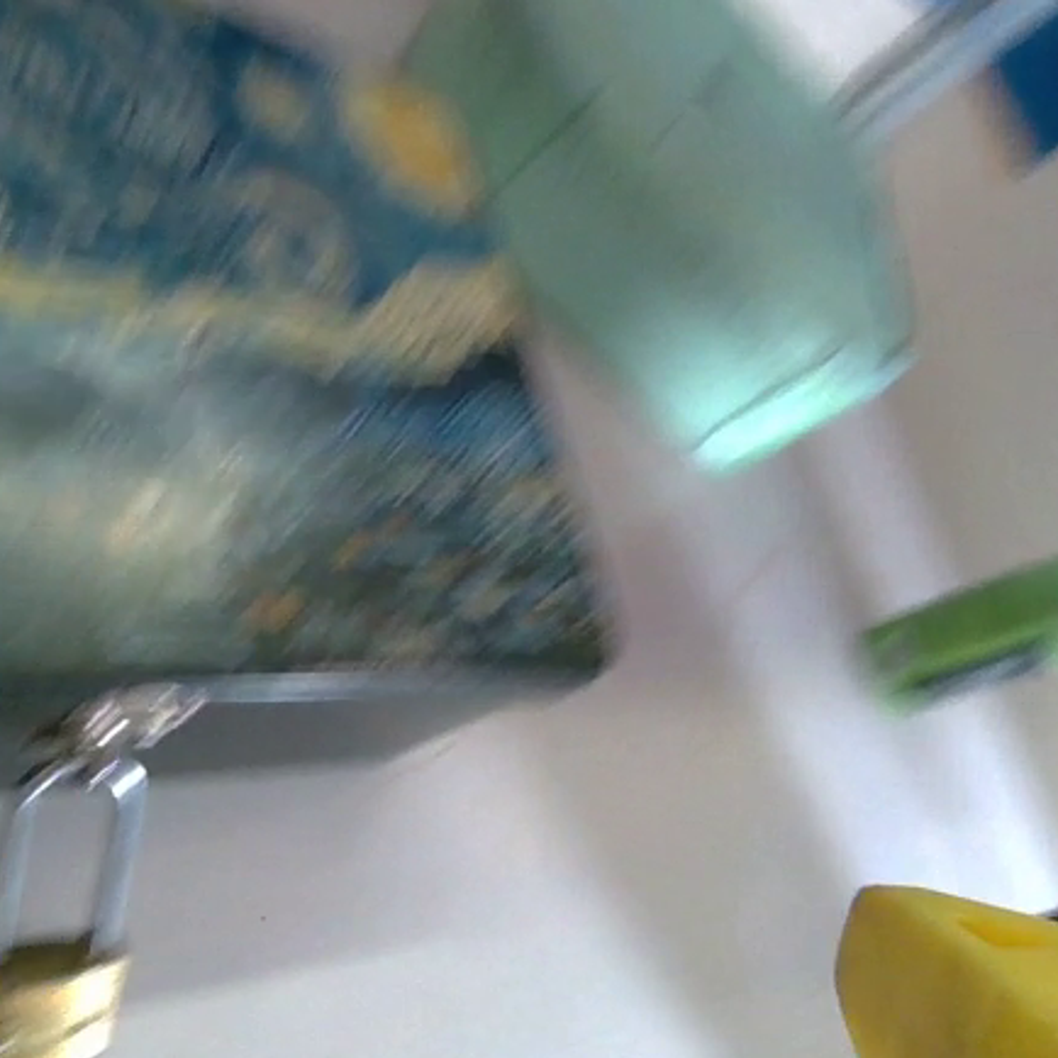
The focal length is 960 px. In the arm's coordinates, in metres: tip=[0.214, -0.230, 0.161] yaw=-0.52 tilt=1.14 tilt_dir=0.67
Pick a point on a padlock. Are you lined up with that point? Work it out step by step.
Padlock: pixel (54, 1005)
Spot straight below the gripper: (145, 1001)
Gap right in the picture ≈ 0.010 m, ignoring height (the point only appears left of the landing spot because of the viewpoint)
Gap up in the picture ≈ 0.006 m
Picture right, in the arm's axes = (cos(yaw), sin(yaw)) = (cos(-0.52), sin(-0.52)) = (0.868, -0.497)
Picture up, in the arm's axes = (-sin(yaw), cos(yaw)) = (0.497, 0.868)
Move = gap right × picture right + gap up × picture up = 0.010 × (0.868, -0.497) + 0.006 × (0.497, 0.868) = (0.012, 0.000) m
Target = tip + move = (0.214, -0.230) + (0.012, 0.000) = (0.226, -0.230) m
Distance to move = √(0.012² + 0.000²) = 0.012 m
Lined up (within 0.02 m)? 0.012 < 0.02, so yes
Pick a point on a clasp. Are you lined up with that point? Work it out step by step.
Clasp: pixel (113, 720)
Spot straight below the gripper: (145, 1001)
Gap right in the picture ≈ -0.007 m
Gap up in the picture ≈ 0.043 m
Picture right, in the arm's axes = (cos(yaw), sin(yaw)) = (cos(-0.52), sin(-0.52)) = (0.868, -0.497)
Picture up, in the arm's axes = (-sin(yaw), cos(yaw)) = (0.497, 0.868)
Move = gap right × picture right + gap up × picture up = -0.007 × (0.868, -0.497) + 0.043 × (0.497, 0.868) = (0.015, 0.041) m
Target = tip + move = (0.214, -0.230) + (0.015, 0.041) = (0.229, -0.189) m
Distance to move = √(0.015² + 0.041²) = 0.044 m
Lined up (within 0.02 m)? 0.044 ≥ 0.02, so no
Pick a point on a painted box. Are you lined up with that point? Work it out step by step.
Painted box: pixel (101, 366)
Spot straight below the gripper: (145, 1001)
Gap right in the picture ≈ -0.024 m
Gap up in the picture ≈ 0.103 m
Picture right, in the arm's axes = (cos(yaw), sin(yaw)) = (cos(-0.52), sin(-0.52)) = (0.868, -0.497)
Picture up, in the arm's axes = (-sin(yaw), cos(yaw)) = (0.497, 0.868)
Move = gap right × picture right + gap up × picture up = -0.024 × (0.868, -0.497) + 0.103 × (0.497, 0.868) = (0.030, 0.101) m
Target = tip + move = (0.214, -0.230) + (0.030, 0.101) = (0.244, -0.129) m
Distance to move = √(0.030² + 0.101²) = 0.105 m
Lined up (within 0.02 m)? 0.105 ≥ 0.02, so no
